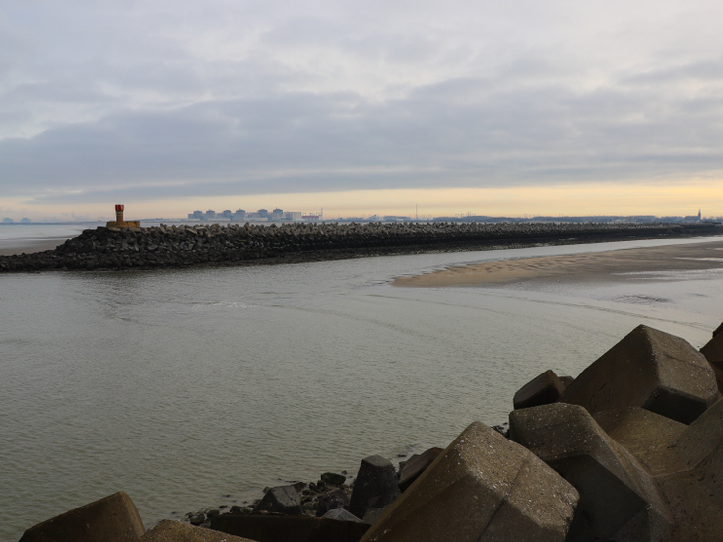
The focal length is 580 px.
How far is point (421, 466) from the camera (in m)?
3.666
